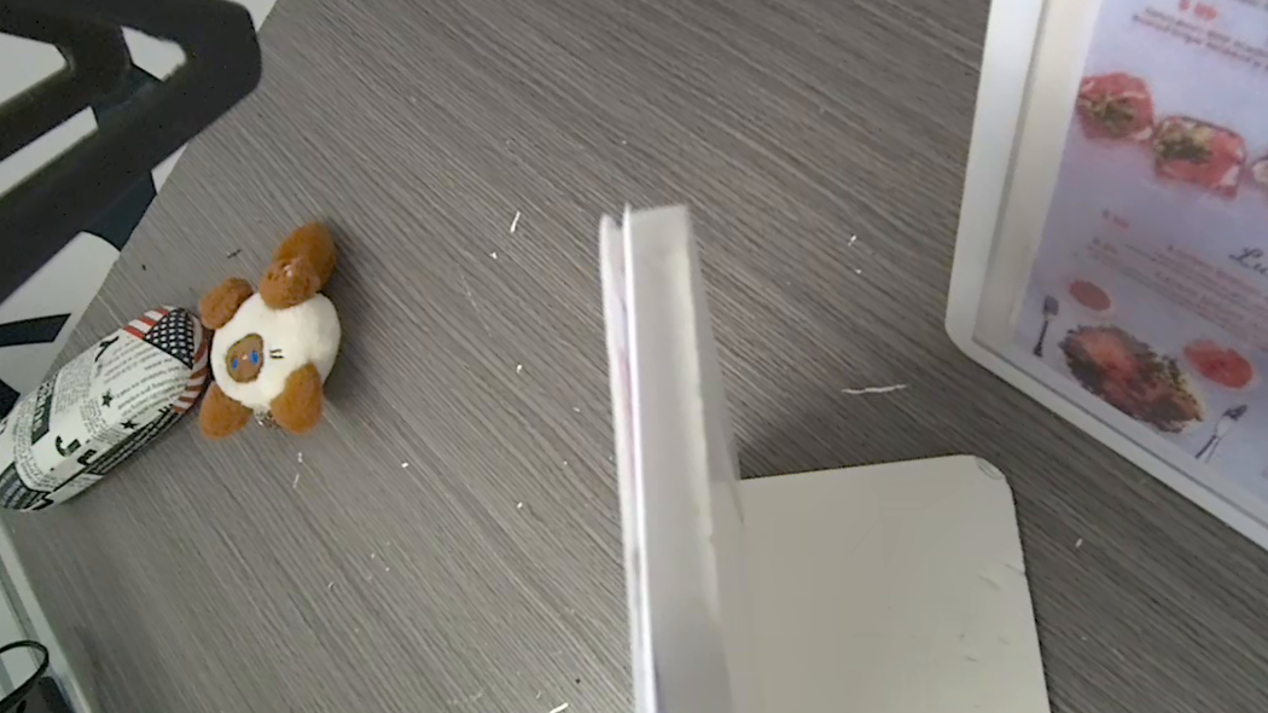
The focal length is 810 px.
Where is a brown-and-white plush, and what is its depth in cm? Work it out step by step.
Location: (273, 323)
Edge pixels: (213, 331), (340, 330)
Size in pixels = sqrt((340 - 213)^2 + (331 - 330)^2) = 127 px
Real size ≈ 6.5 cm
Depth = focal length * real size / size in pixels = 810 * 6.5 / 127 = 41.5 cm
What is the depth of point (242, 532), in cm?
42.2
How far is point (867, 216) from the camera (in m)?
0.317
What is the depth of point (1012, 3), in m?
0.158
